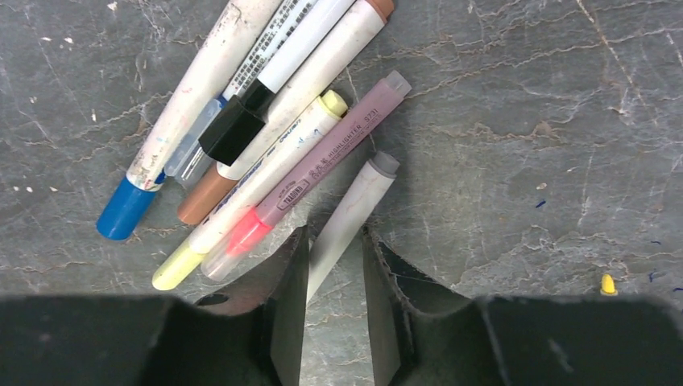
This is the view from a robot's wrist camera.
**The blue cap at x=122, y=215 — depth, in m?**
0.152 m.

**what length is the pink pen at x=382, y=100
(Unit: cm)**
That's around 11.9 cm.

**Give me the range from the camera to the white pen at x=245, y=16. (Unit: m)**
That's 0.123 m.

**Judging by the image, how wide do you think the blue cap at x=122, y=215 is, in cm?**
Around 1.5 cm, I'd say.

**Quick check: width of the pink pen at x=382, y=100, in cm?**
roughly 1.1 cm

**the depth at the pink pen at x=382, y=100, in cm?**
12.7 cm from the camera.

